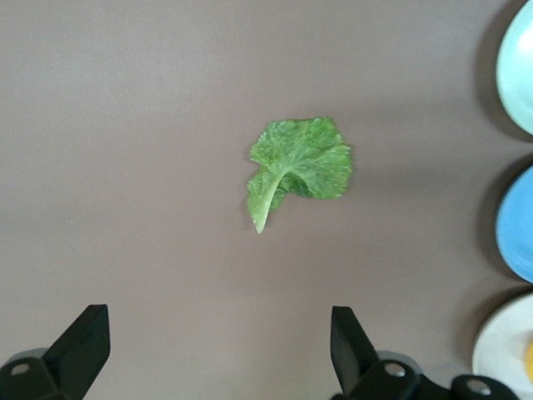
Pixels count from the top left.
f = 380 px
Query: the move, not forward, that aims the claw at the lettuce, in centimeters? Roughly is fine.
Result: 9 to the right, 7 up
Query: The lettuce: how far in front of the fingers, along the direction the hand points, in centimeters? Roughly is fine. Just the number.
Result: 34
